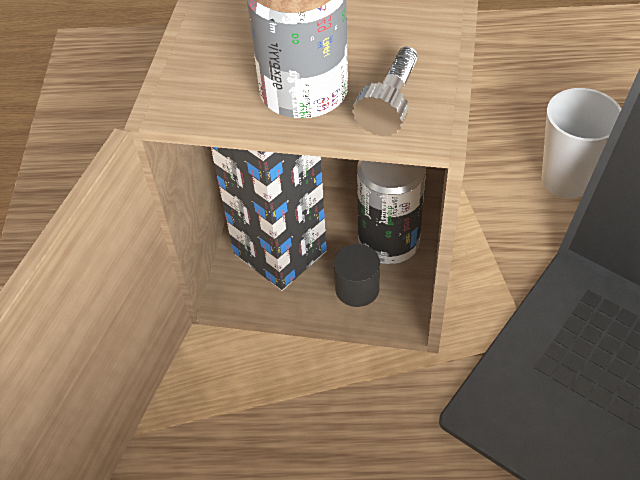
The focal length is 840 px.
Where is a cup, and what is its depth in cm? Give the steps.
Pixel: (570, 151)
Endpoints: (547, 189), (592, 89)
Size in the image = sqrt((592 - 547)^2 + (189 - 89)^2) = 110 px
Real size ≈ 12.0 cm
Depth = focal length * real size / size in the image = 840 * 12.0 / 110 = 91.6 cm
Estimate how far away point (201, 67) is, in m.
0.674
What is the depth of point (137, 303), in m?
0.723
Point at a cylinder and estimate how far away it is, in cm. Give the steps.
Pixel: (357, 275)
Endpoints: (357, 244), (357, 306)
Size in the image = 306 - 244 = 62 px
Real size ≈ 6.3 cm
Depth = focal length * real size / size in the image = 840 * 6.3 / 62 = 85.4 cm
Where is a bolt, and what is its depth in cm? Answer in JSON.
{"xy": [386, 98], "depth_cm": 59.2}
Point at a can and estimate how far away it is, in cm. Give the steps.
Pixel: (390, 208)
Endpoints: (358, 210), (421, 216)
Size in the image = sqrt((421 - 358)^2 + (216 - 210)^2) = 63 px
Real size ≈ 6.3 cm
Depth = focal length * real size / size in the image = 840 * 6.3 / 63 = 84.0 cm
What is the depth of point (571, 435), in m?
0.761
